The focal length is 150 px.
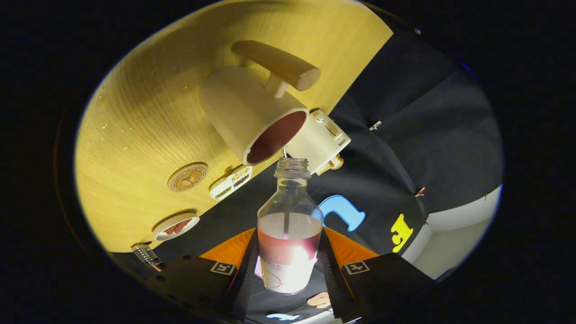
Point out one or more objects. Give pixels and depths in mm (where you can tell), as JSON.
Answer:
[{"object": "round cork coaster", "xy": [187, 177], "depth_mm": 195}, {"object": "clear plastic bottle", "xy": [290, 225]}, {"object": "cream cylindrical cup", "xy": [252, 114], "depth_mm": 82}, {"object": "yellow wooden table", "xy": [135, 122]}]

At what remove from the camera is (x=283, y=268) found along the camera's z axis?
0.102 m

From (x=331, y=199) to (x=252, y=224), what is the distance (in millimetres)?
440

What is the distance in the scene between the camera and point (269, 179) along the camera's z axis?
71.6cm

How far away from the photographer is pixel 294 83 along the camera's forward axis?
68mm

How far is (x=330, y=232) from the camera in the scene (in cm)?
12.6

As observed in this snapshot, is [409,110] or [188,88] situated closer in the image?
[188,88]

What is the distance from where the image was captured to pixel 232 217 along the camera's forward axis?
24.06 inches

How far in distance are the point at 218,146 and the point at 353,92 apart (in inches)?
41.34

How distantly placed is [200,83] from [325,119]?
1.283 feet

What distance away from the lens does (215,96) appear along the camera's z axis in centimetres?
9.1

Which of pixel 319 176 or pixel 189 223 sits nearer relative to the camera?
pixel 189 223

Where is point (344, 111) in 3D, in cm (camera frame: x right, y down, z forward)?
(39.4, -49.2, 100.7)

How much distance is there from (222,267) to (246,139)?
0.092m

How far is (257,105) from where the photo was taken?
0.084 m

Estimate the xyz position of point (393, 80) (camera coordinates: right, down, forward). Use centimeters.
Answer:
(67.3, -66.6, 62.3)

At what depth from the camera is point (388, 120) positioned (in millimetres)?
866
